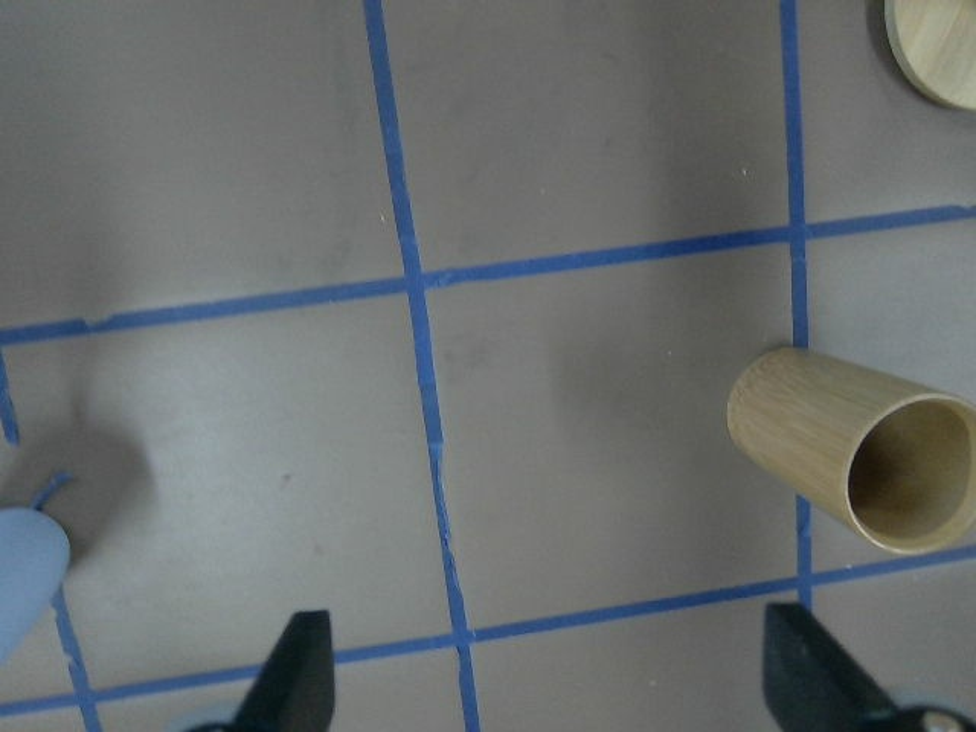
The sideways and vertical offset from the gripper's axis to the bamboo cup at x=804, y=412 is 0.15 metres to the right and 0.01 metres up.
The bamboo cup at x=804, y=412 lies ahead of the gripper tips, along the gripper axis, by 0.22 metres.
